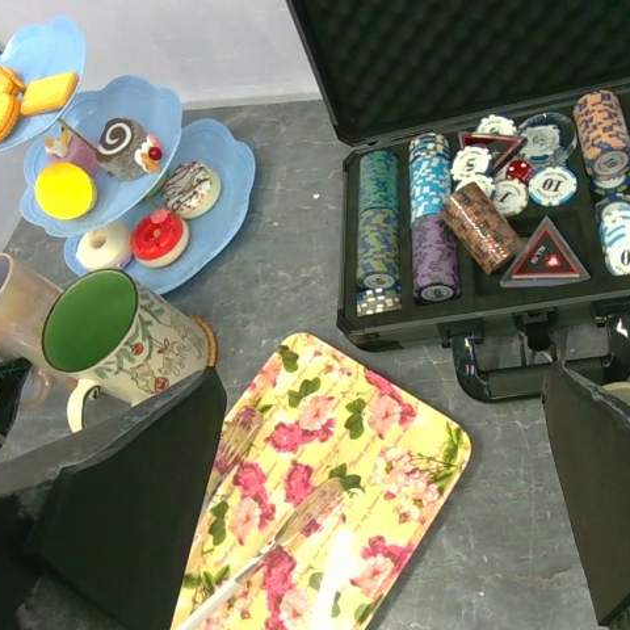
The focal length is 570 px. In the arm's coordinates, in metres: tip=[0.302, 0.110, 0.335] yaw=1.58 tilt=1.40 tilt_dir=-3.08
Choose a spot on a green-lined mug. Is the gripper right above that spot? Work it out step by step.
Green-lined mug: at (126, 344)
Going straight down, the gripper lands at: (517, 539)
Error right in the image ≈ -0.294 m
Error up in the image ≈ 0.152 m
Image right, in the arm's axes = (cos(yaw), sin(yaw)) = (cos(1.58), sin(1.58)) = (-0.009, 1.000)
Image up, in the arm's axes = (-sin(yaw), cos(yaw)) = (-1.000, -0.009)
Move = error right × image right + error up × image up = -0.294 × (-0.009, 1.000) + 0.152 × (-1.000, -0.009) = (-0.149, -0.295) m
Target = tip + move = (0.302, 0.110) + (-0.149, -0.295) = (0.153, -0.185) m
Length of the move = √((-0.149)² + (-0.295)²) = 0.330 m
Lined up (within 0.02 m)? 0.330 ≥ 0.02, so no
